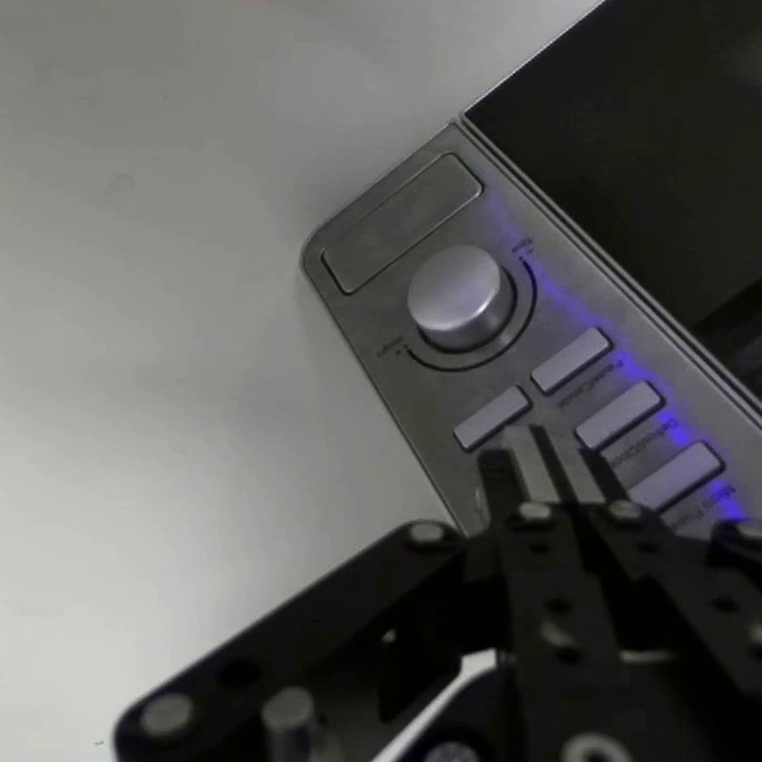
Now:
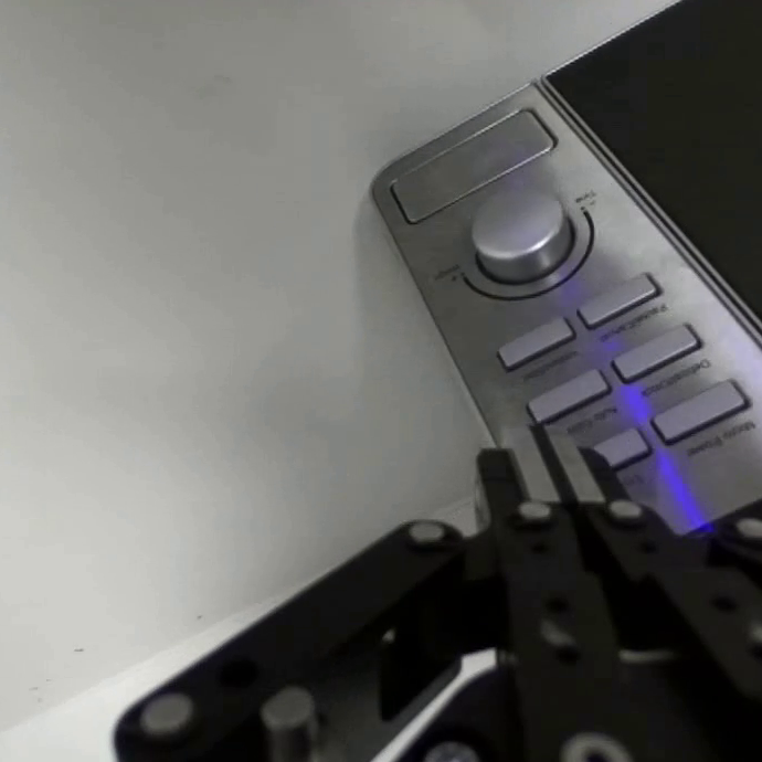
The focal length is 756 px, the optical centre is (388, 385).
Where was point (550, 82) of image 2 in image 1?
[469, 119]
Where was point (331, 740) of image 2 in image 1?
on the gripper
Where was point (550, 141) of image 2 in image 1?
[478, 186]
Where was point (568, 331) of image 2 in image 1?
[523, 401]
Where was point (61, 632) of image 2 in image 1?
[77, 730]
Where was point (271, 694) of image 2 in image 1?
on the gripper
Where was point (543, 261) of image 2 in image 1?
[490, 321]
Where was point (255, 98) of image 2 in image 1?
[161, 191]
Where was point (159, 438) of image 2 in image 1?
[136, 533]
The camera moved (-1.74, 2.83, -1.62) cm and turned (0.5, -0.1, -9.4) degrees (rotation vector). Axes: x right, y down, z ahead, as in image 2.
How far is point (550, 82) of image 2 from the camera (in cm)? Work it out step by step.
In image 1: (469, 119)
Lens distortion: small
Corrected for the turn = (469, 119) rotated by (-0.5, 0.1, 9.4) degrees = (512, 143)
Shift in y = 143 - 82 = 61 px
Pixels from centre = 143 - 385 = -242 px
Depth = (focal length · move down - pixels from centre · move ahead) / shift = (756 · 2.83 - (-242) · (-1.62)) / 61 = (2139.48 - 392.04) / 61 = 1747.44 / 61 = 28.6 cm
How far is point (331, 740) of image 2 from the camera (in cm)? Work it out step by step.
In image 1: it moves with the camera, so can't triangulate
Depth ≈ 9.3 cm
